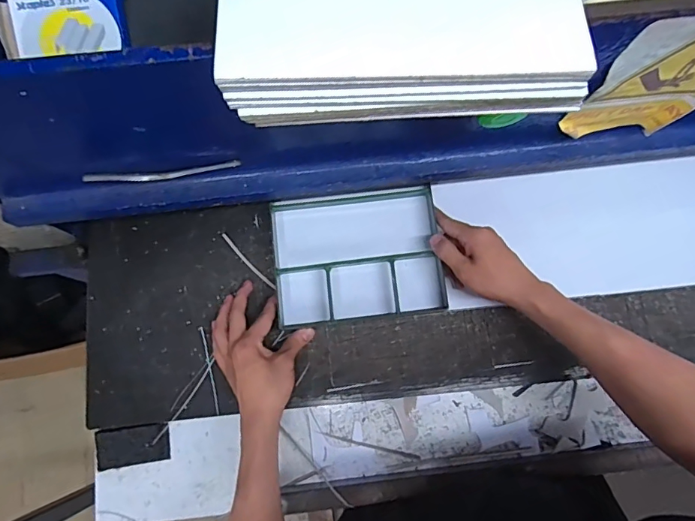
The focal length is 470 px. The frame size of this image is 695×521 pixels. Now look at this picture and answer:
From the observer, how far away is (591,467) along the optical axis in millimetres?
543

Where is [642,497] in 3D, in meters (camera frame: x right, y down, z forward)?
(0.317, 0.255, 0.496)

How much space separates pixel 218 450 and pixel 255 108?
0.475m

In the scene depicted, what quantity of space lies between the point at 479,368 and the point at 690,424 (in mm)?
226

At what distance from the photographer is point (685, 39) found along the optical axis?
1.086 ft

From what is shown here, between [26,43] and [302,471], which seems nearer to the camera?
[26,43]

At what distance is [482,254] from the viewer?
0.521 meters

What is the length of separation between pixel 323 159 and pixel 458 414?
35.7cm

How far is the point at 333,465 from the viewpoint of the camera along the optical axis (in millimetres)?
578

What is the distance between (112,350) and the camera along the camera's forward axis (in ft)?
1.947

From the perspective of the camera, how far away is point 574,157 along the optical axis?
0.488 m

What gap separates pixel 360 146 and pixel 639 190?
110.8 centimetres

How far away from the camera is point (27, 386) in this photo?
159.3 cm

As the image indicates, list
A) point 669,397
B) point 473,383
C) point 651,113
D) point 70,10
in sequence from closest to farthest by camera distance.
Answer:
point 70,10
point 669,397
point 651,113
point 473,383

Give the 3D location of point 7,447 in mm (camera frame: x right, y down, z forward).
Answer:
(-1078, 593, 1518)

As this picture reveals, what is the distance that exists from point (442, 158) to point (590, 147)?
0.158 metres

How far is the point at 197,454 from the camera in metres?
0.592

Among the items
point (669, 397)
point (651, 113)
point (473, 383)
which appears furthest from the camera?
point (473, 383)

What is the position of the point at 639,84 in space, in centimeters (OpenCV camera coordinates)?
(24.8, -14.9, 38.7)

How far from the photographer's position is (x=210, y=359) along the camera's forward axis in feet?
1.912

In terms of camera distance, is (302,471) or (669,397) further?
(302,471)

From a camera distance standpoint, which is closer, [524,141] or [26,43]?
[26,43]

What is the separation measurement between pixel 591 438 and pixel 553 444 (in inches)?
1.97
